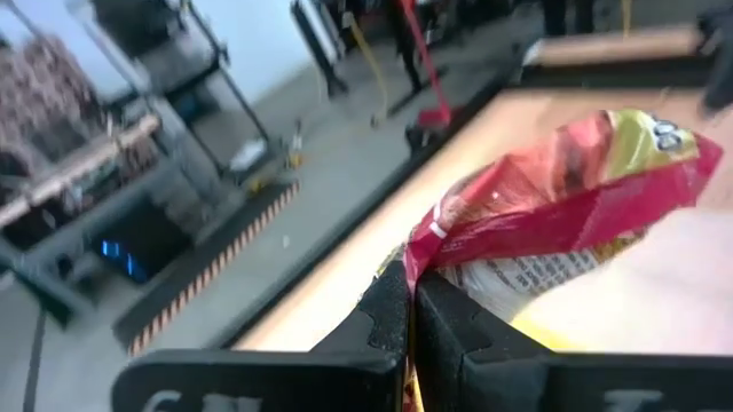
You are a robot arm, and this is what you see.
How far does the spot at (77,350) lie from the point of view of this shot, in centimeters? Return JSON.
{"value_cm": 233.2}
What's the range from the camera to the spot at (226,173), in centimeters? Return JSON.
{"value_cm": 326.9}
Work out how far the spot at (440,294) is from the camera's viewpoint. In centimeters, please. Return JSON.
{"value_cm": 8.1}
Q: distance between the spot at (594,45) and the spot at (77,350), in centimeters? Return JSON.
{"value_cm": 305.3}
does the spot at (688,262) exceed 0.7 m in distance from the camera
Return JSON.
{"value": false}
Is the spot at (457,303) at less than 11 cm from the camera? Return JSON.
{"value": true}
